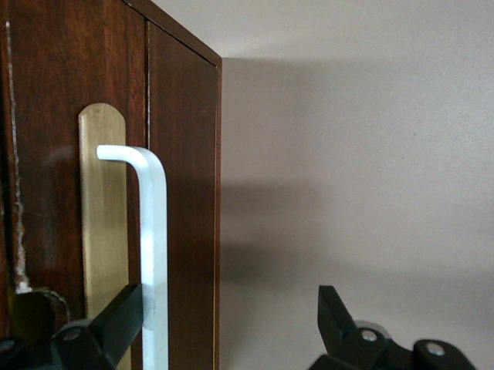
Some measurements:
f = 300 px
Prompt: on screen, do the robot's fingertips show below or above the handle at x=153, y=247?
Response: below

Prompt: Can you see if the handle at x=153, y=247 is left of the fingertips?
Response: yes

